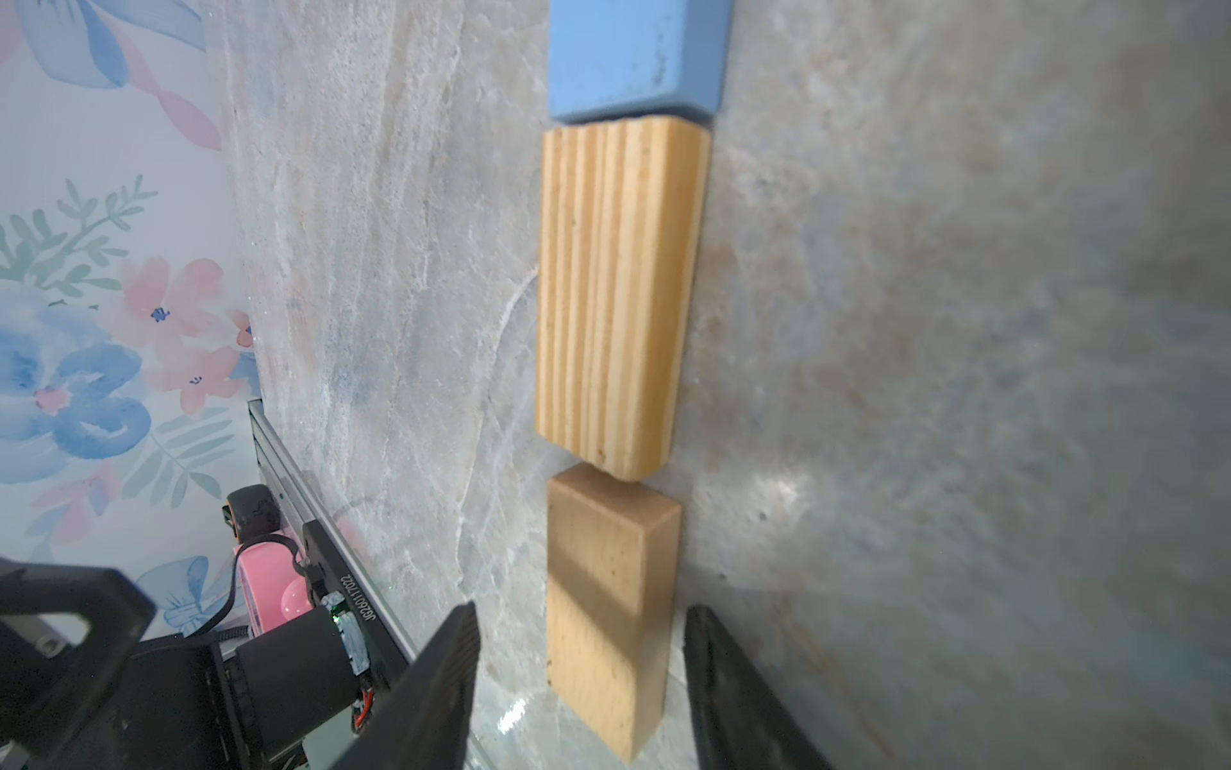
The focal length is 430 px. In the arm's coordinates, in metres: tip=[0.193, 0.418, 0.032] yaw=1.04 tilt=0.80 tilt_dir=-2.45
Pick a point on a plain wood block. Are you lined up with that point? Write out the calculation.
Plain wood block: at (611, 615)
Where the gripper would land, going straight down: (604, 621)
Offset right in the picture ≈ 0.002 m
Offset up in the picture ≈ 0.002 m
Picture right, in the arm's axes = (cos(yaw), sin(yaw)) = (cos(1.04), sin(1.04)) = (0.506, 0.862)
Picture up, in the arm's axes = (-sin(yaw), cos(yaw)) = (-0.862, 0.506)
Move = offset right · picture right + offset up · picture up = 0.002 · (0.506, 0.862) + 0.002 · (-0.862, 0.506) = (-0.001, 0.003) m
Goal = tip + move = (0.193, 0.418) + (-0.001, 0.003) = (0.192, 0.421) m
Distance to move = √((-0.001)² + 0.003²) = 0.003 m
Lined up (within 0.02 m)? 0.003 < 0.02, so yes
